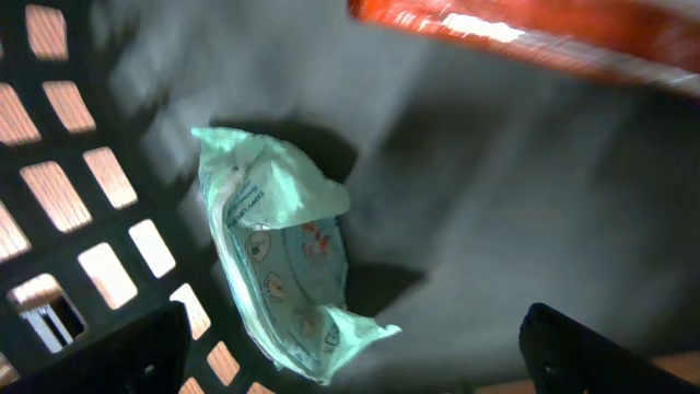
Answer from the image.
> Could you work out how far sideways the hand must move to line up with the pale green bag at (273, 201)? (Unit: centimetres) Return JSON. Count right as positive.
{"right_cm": -2.7}
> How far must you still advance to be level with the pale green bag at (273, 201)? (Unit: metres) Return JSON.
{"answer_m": 0.041}
